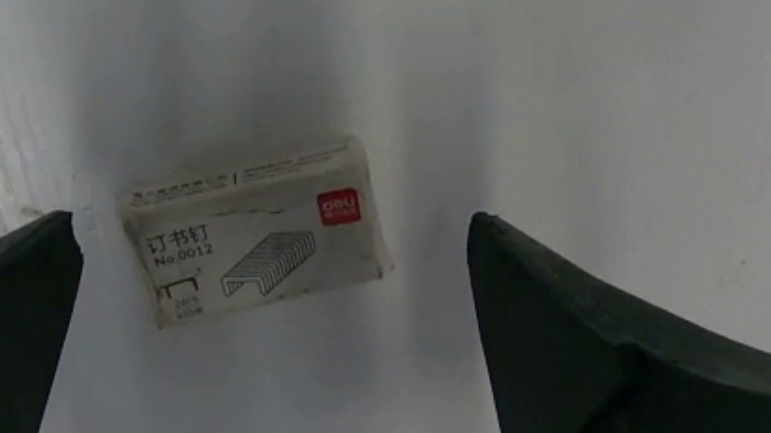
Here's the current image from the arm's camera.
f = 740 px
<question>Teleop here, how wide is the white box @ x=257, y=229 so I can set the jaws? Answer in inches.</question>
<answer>approx. 1.3 inches</answer>
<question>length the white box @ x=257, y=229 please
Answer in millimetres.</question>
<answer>approx. 51 millimetres</answer>
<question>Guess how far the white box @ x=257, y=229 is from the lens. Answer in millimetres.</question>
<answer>approx. 157 millimetres</answer>
